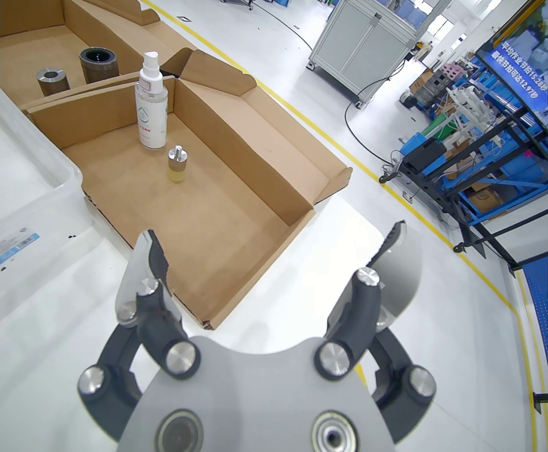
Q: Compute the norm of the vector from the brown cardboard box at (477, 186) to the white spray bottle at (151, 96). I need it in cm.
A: 297 centimeters
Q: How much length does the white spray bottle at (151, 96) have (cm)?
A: 14 centimeters
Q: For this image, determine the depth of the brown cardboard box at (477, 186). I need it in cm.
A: 201 centimeters
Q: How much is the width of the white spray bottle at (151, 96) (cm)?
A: 4 centimeters
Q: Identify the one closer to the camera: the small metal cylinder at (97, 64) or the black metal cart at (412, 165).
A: The small metal cylinder
